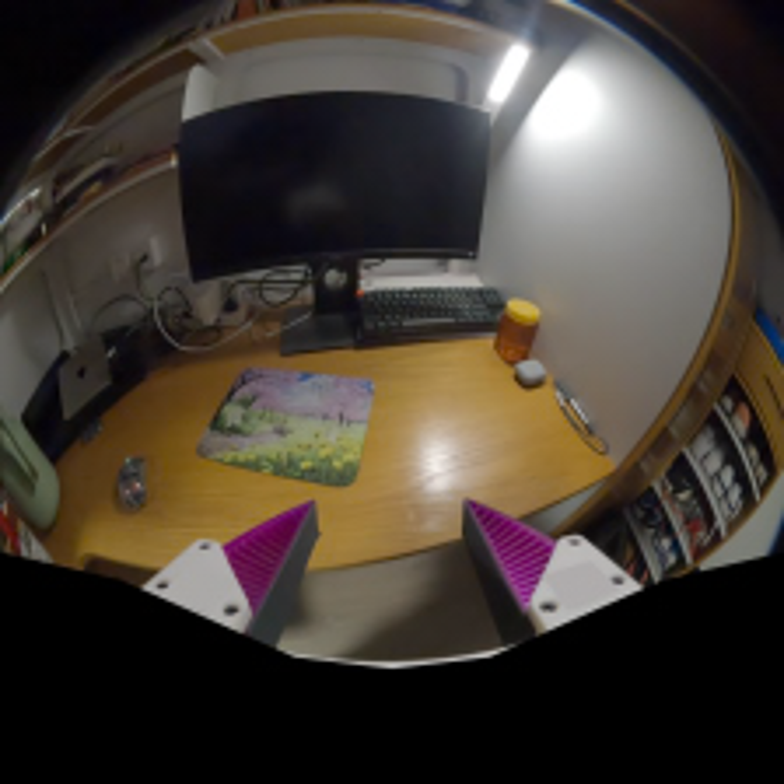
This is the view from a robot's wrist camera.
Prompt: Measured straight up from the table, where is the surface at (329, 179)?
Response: 33.3 centimeters

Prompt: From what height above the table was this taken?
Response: 37.4 centimeters

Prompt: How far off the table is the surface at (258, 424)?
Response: 0.0 centimeters

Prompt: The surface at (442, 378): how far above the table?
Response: 0.0 centimeters

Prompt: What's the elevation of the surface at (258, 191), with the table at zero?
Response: 32.5 centimeters

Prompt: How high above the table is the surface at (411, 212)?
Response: 27.0 centimeters

